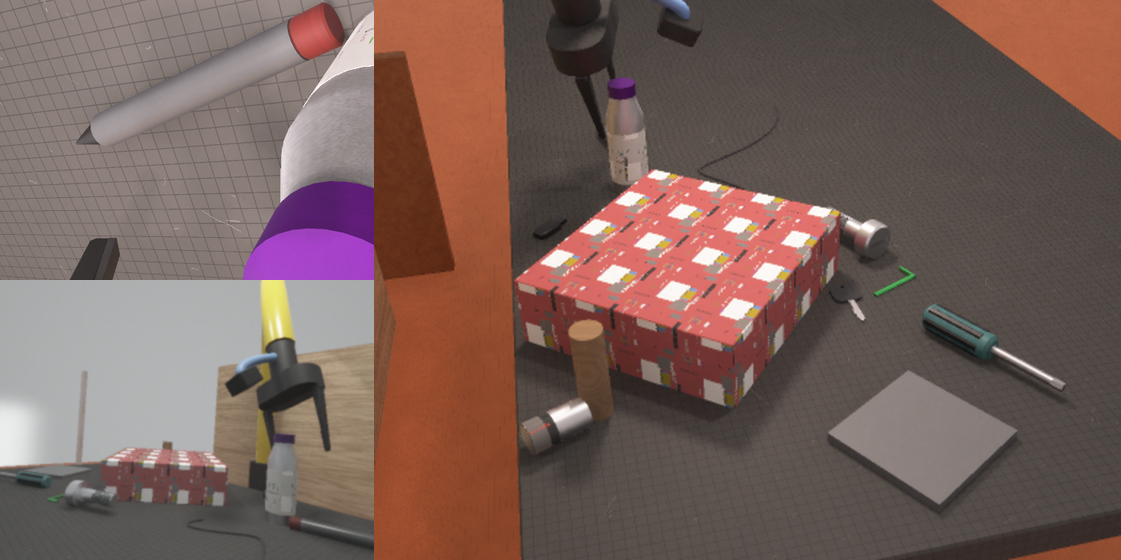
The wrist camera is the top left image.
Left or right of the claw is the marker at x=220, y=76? left
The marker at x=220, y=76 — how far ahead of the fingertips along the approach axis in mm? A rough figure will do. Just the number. 92
